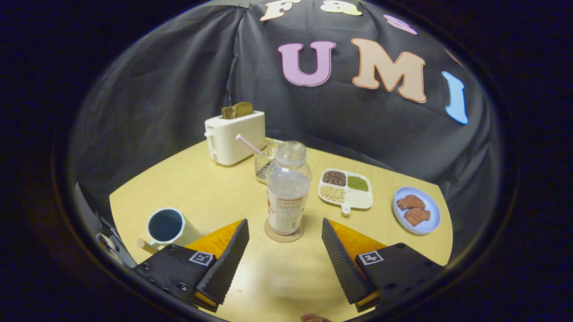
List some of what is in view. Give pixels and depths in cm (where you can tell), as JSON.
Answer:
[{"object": "white toaster", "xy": [233, 136]}, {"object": "pale label", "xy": [288, 213], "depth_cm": 20.3}, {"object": "pale blue plate", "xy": [434, 210]}, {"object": "round cork coaster", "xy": [284, 238], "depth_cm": 25.6}, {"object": "light wooden table", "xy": [201, 187], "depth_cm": 37.5}]

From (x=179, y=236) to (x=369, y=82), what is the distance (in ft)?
2.54

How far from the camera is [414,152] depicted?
1.573 feet

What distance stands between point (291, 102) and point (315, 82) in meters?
0.18

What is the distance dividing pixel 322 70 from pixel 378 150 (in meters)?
0.50

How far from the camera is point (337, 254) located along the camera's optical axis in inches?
3.38

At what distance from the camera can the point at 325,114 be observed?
2.108ft

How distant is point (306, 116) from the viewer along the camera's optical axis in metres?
0.70

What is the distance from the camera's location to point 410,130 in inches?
17.76

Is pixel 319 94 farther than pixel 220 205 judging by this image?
Yes

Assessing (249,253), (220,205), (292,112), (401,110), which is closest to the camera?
(249,253)

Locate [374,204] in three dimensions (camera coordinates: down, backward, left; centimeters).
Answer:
(11.7, -33.9, -22.8)

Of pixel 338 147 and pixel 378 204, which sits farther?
pixel 338 147

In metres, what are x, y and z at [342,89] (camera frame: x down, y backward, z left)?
(-0.392, -0.533, -0.233)

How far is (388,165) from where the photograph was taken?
0.59m

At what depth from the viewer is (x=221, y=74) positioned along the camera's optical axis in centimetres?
71.2

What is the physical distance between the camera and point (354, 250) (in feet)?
0.26

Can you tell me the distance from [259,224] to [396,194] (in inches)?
14.94
